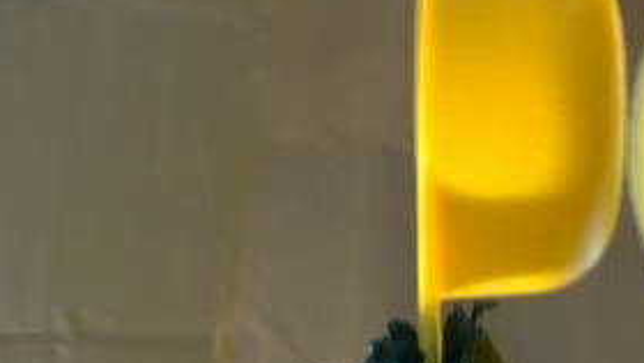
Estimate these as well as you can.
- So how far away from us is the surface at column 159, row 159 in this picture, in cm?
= 89.9
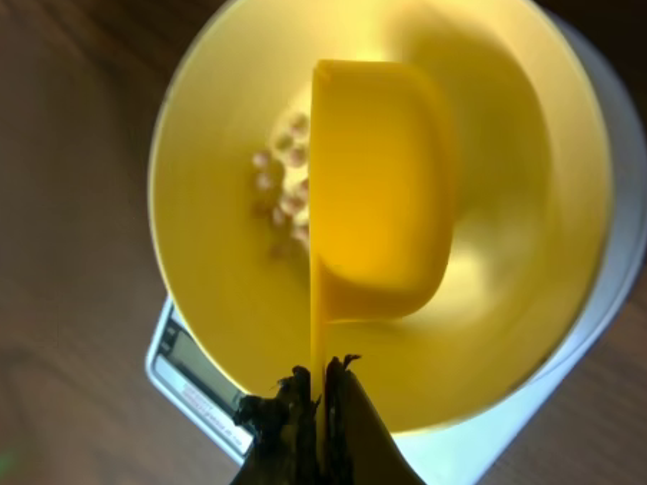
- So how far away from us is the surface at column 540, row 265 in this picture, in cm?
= 11.6
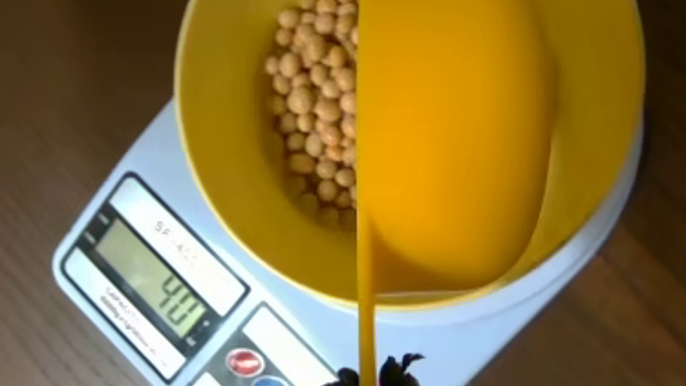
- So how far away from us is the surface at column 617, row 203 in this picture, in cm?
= 19.4
